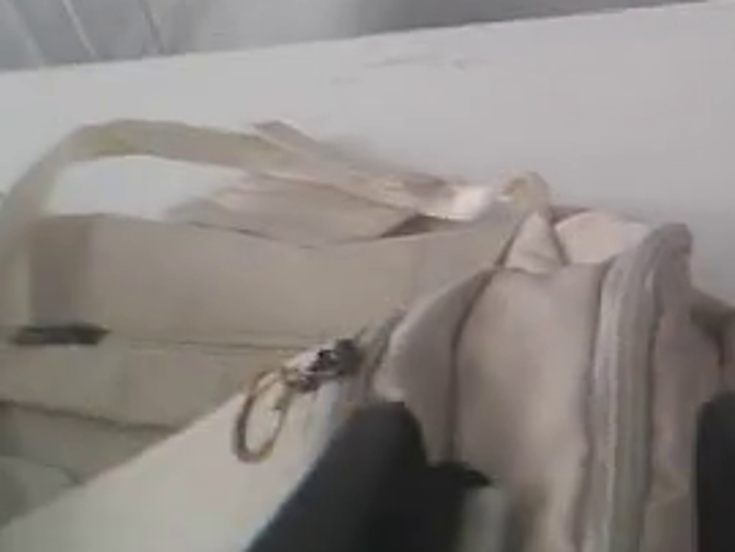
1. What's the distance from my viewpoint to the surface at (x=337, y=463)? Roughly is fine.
I'd say 108 mm.
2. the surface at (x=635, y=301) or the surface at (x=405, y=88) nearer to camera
The surface at (x=635, y=301), I think.
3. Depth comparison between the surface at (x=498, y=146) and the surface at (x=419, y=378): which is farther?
It's the surface at (x=498, y=146).
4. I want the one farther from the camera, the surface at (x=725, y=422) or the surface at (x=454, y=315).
It's the surface at (x=454, y=315).
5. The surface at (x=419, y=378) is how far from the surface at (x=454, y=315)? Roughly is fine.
My estimate is 26 mm.
